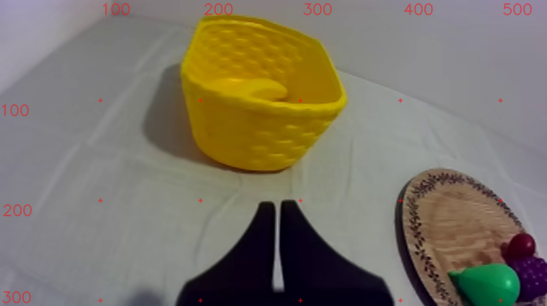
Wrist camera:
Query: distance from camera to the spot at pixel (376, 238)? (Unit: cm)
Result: Roughly 36.8 centimeters from the viewpoint.
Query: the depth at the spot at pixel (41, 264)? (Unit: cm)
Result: Roughly 22.4 centimeters from the viewpoint.
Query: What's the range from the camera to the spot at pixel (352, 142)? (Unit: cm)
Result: Around 50.7 centimeters.
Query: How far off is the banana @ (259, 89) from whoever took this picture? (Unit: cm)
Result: Looks like 51.4 centimeters.
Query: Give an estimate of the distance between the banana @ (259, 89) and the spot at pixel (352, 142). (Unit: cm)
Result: I get 17.8 centimeters.
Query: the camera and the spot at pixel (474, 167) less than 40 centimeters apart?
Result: no
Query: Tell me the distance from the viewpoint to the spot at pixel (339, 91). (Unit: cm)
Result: 36.5 centimeters, roughly.
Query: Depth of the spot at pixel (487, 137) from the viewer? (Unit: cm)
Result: The spot at pixel (487, 137) sits about 72.3 centimeters away.
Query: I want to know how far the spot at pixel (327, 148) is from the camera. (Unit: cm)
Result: Roughly 47.8 centimeters from the viewpoint.
